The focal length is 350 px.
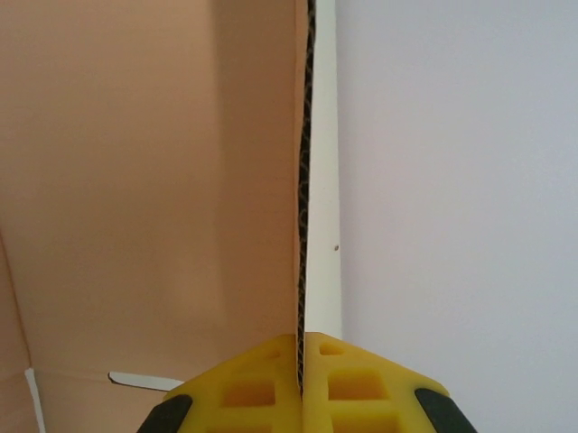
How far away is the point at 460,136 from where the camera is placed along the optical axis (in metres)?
0.397

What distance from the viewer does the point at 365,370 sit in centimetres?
7.1

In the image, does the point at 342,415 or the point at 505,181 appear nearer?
the point at 342,415

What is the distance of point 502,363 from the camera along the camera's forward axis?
1.443 ft

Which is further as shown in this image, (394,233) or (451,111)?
(394,233)

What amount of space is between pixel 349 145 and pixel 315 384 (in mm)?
417

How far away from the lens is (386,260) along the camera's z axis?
47.6cm

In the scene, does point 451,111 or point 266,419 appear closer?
point 266,419

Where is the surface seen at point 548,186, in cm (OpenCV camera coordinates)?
(27.4, -3.1, 37.1)

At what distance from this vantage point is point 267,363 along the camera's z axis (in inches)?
2.95

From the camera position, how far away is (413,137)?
16.54 inches

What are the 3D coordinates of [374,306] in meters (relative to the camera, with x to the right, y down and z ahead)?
(0.119, 0.129, 0.501)

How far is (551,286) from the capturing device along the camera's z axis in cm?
39.3

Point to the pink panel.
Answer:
[154,180]

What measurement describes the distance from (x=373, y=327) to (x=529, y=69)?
369mm

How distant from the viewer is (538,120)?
360 millimetres

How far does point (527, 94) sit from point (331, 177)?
227 millimetres

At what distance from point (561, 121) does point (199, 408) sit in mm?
430
